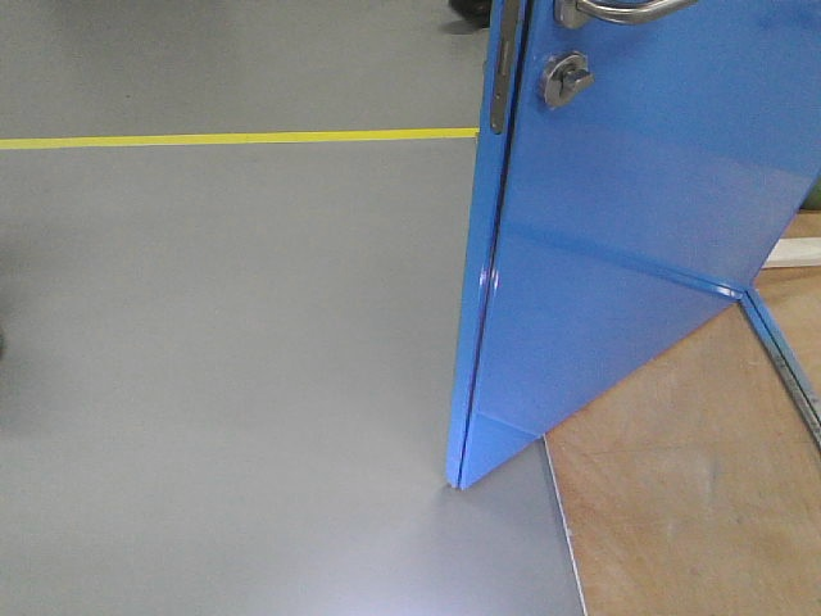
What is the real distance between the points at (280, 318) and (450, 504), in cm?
65.6
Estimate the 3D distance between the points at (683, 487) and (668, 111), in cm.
84.7
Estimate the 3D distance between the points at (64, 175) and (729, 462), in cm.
208.0
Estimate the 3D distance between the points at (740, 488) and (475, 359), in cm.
75.0
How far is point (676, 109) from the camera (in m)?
0.817
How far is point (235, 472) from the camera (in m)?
1.388
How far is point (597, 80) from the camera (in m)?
0.677
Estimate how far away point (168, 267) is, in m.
1.795
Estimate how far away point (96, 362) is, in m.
1.573
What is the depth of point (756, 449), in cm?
137.2
